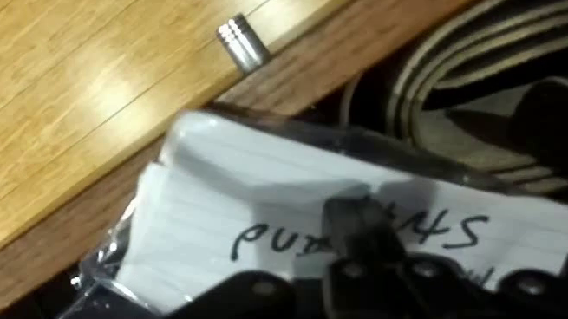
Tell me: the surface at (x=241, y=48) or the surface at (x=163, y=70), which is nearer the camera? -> the surface at (x=241, y=48)
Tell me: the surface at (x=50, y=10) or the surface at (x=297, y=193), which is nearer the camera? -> the surface at (x=297, y=193)
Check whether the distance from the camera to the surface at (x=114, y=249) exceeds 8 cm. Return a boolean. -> true
